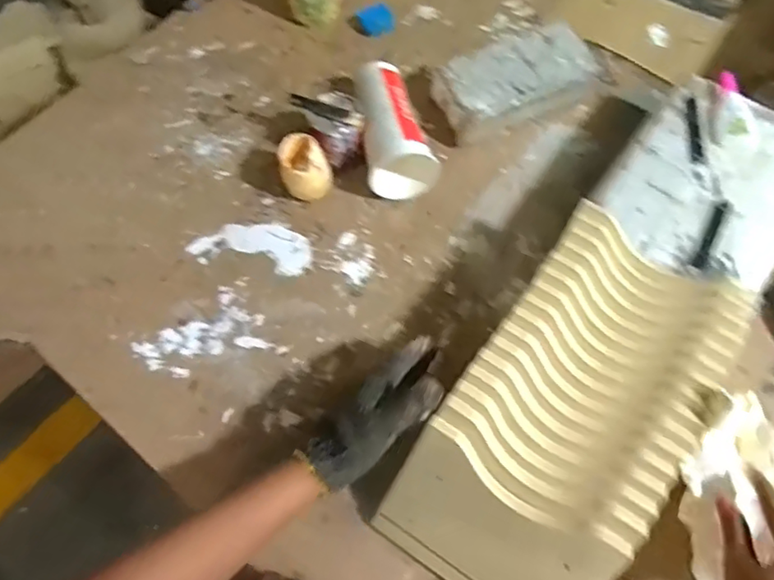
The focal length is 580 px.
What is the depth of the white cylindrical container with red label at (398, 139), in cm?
72.5
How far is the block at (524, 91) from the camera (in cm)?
78.0
